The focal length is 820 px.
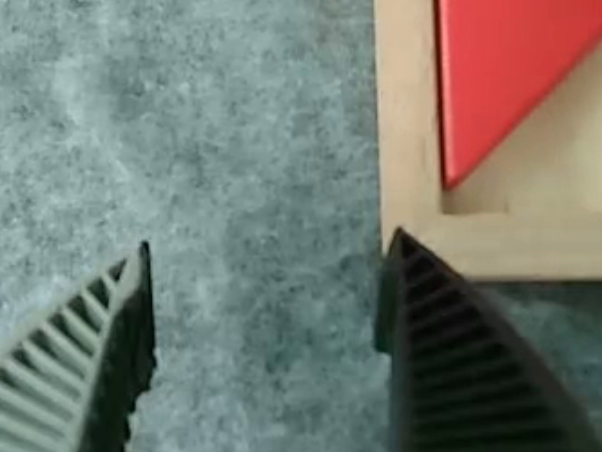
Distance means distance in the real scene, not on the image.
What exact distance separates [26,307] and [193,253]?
0.03 meters

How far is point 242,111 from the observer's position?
0.15 metres

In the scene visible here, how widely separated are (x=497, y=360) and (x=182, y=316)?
0.07m

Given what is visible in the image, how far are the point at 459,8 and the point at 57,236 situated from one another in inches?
3.31

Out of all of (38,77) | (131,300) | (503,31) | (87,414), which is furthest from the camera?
(38,77)

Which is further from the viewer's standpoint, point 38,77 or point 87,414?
point 38,77

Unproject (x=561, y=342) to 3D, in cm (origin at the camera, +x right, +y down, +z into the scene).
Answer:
(4.3, 1.9, 14.0)

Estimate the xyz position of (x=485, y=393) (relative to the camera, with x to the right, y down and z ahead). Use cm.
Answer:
(2.0, 1.8, 9.2)

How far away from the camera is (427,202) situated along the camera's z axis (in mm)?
136

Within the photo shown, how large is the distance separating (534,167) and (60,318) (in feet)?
0.27

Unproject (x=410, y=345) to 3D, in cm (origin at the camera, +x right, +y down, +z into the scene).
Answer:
(1.3, 1.4, 9.8)

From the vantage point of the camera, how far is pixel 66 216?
0.15 meters

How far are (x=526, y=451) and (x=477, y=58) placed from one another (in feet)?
0.23

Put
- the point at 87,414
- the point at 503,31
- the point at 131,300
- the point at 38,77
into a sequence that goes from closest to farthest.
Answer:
the point at 87,414 < the point at 131,300 < the point at 503,31 < the point at 38,77

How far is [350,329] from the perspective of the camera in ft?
0.48

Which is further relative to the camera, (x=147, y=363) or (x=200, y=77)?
(x=200, y=77)

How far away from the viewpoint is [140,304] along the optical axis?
117 millimetres

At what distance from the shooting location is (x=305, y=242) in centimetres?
14.7

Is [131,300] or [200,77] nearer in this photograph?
[131,300]

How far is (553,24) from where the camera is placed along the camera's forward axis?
0.13 meters

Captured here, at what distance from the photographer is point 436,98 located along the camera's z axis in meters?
0.14

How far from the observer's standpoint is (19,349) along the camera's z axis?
103mm
